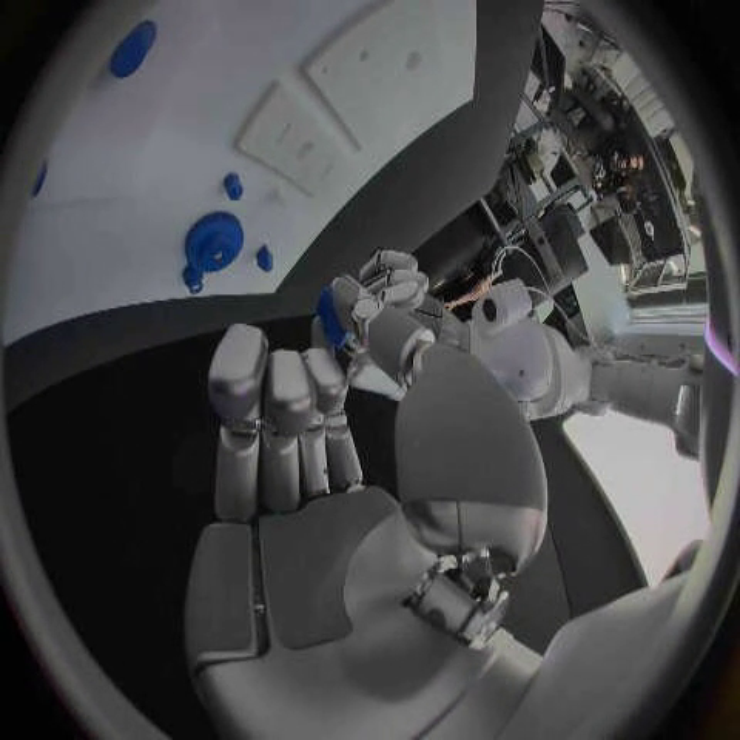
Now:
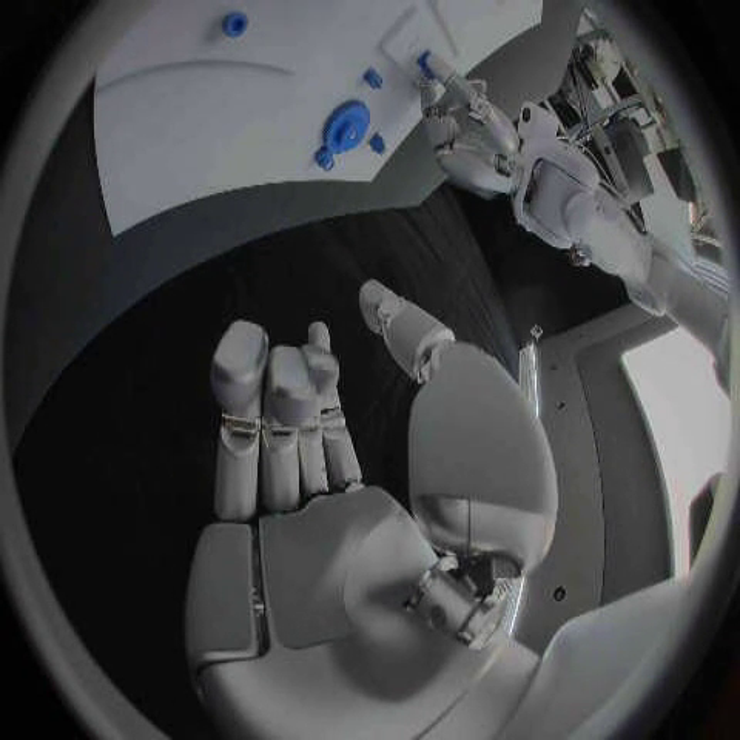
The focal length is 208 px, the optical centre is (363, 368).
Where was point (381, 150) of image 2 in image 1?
[265, 266]
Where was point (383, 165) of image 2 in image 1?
[286, 276]
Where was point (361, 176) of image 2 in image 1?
[256, 289]
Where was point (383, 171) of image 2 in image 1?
[287, 282]
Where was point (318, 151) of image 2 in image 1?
[184, 271]
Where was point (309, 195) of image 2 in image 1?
[192, 310]
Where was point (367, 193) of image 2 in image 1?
[273, 304]
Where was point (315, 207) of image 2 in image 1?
[205, 320]
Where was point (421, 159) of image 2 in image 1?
[337, 267]
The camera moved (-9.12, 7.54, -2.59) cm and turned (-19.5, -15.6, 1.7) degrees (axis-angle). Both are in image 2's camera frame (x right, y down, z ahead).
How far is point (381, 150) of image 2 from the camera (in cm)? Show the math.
Same point in image 1: (265, 266)
Lens distortion: too large to triangulate
Depth: about 23.3 cm
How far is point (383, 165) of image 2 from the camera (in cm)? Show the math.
Same point in image 1: (286, 276)
Lens distortion: too large to triangulate
Depth: about 31.9 cm
